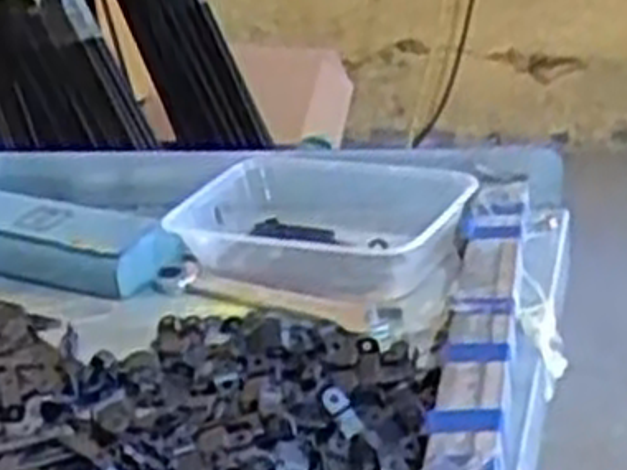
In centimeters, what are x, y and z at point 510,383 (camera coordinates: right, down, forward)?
(8.7, 6.5, 54.4)

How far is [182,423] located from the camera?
547 millimetres

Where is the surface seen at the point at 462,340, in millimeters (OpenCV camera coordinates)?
(69, 49, 574)

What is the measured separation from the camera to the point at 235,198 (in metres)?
0.78

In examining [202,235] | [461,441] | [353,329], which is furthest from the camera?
[202,235]

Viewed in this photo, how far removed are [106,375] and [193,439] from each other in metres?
0.09

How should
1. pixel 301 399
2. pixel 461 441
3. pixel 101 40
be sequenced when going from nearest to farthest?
pixel 461 441 → pixel 301 399 → pixel 101 40

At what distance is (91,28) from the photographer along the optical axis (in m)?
1.70

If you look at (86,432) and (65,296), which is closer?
(86,432)

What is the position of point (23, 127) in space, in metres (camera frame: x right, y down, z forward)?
(-0.454, -0.168, 1.939)

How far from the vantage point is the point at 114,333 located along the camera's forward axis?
0.67 metres

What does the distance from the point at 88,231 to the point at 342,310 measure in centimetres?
16.8

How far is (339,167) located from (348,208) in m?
0.03

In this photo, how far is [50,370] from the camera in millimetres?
627

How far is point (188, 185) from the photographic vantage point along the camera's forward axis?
0.82 meters

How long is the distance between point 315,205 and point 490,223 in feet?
0.43

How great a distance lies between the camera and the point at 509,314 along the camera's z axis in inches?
23.74

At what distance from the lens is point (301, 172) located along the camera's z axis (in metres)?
0.77

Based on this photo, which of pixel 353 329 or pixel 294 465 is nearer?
pixel 294 465

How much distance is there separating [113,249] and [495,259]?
0.22 meters

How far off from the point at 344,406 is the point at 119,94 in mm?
1467

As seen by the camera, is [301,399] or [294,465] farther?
[301,399]

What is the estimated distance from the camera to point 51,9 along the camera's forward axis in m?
1.60
